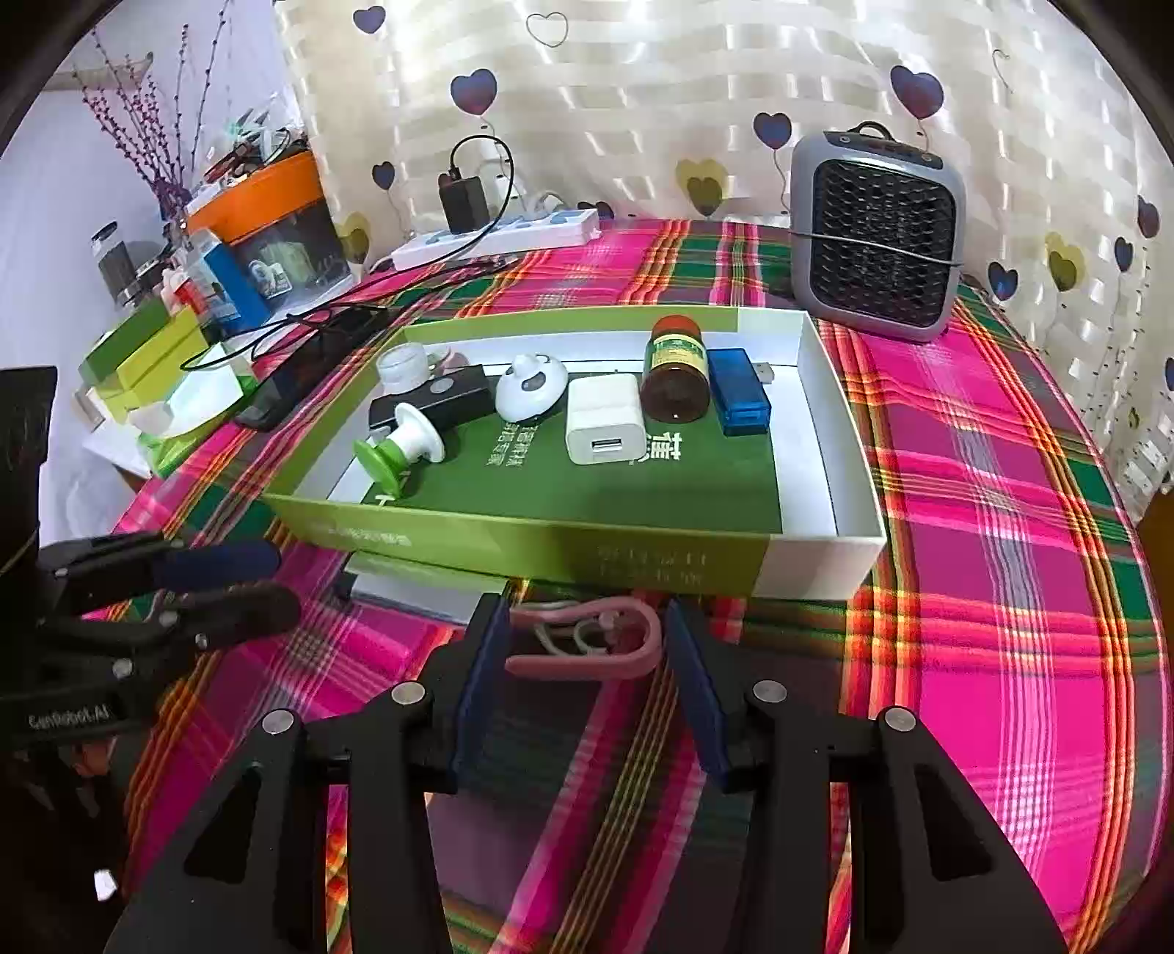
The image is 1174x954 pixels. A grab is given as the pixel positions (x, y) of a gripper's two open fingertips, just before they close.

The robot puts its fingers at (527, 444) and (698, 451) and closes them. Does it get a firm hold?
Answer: Yes

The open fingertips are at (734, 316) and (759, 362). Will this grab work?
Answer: No

